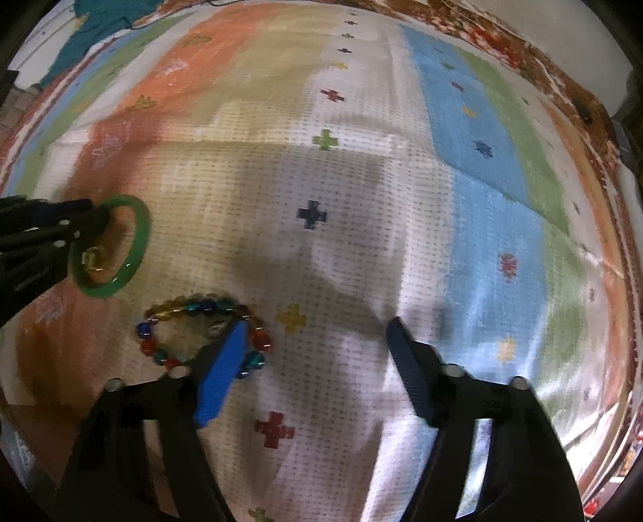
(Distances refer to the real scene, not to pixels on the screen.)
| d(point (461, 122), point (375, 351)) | 0.218 metres |
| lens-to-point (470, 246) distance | 0.134 metres |
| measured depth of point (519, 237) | 0.145 metres |
